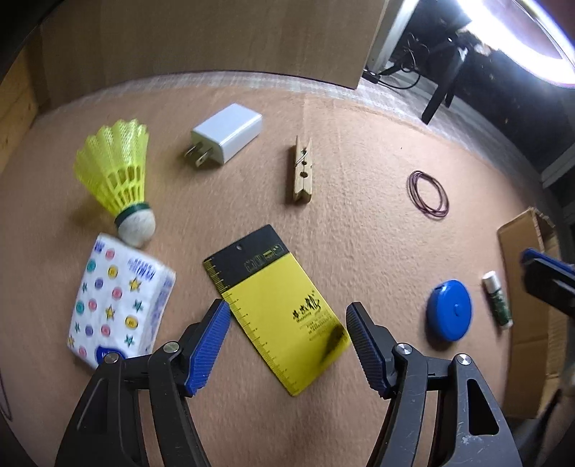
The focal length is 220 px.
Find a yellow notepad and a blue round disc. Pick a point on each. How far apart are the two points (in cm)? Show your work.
Yellow notepad: pixel (286, 318), depth ≈ 12.4 cm
Blue round disc: pixel (450, 300), depth ≈ 13.2 cm
Offset in the image plane ≈ 12.4 cm
Depth offset = 13.2 − 12.4 = 0.8 cm
Straight-line distance = √(offset in the image plane² + depth offset²) = √(12.4² + 0.8²) = 12.4 cm
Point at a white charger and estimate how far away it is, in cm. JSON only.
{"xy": [228, 130], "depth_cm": 14.1}
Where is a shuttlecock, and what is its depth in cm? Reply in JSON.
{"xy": [110, 162], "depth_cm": 9.7}
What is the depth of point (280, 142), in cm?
17.2
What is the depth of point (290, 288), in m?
0.13
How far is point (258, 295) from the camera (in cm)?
12.7
